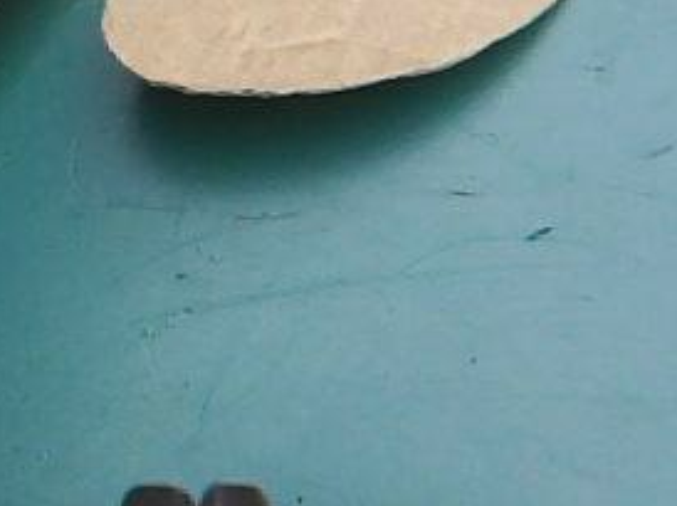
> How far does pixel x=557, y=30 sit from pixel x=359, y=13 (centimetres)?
4.9
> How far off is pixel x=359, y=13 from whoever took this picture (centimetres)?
27.1
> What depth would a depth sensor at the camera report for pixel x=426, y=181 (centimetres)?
28.1
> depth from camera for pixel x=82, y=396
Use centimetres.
26.6
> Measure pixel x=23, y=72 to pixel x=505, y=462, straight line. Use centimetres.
14.2
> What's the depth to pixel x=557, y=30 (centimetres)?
29.0
